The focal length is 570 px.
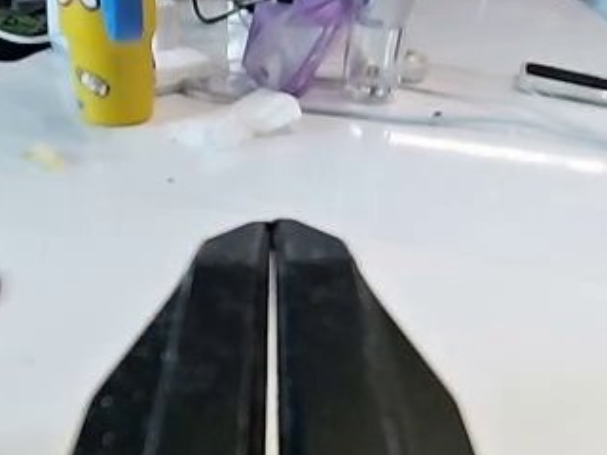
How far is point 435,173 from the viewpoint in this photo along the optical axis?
489mm

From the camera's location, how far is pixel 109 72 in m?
0.485

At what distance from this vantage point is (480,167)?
0.505 m

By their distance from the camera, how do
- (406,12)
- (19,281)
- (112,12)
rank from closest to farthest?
(19,281), (112,12), (406,12)

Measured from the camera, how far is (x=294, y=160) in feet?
1.591

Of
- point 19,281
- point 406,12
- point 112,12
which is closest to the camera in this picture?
point 19,281

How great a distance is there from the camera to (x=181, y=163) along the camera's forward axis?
45.9cm

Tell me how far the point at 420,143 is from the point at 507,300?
22.4 centimetres

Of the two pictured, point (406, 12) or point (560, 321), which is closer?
point (560, 321)

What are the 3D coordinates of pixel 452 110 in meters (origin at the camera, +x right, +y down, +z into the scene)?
(0.152, -0.120, 0.607)

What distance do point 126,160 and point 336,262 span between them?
1.338 feet

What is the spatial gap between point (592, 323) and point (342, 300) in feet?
1.020

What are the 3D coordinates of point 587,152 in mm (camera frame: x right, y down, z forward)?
(258, -69, 553)

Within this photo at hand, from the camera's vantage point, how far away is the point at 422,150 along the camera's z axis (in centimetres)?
52.5

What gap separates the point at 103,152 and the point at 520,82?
0.491m

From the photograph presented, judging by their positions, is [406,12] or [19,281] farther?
[406,12]

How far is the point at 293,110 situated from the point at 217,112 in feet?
0.238

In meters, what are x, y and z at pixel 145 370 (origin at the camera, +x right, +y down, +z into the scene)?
(-0.018, 0.016, 0.064)

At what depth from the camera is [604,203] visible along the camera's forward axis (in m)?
0.470

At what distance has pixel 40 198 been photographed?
0.389 m

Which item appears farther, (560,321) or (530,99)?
(530,99)

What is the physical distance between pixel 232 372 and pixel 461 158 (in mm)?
483

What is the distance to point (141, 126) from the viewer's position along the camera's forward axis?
51.3cm
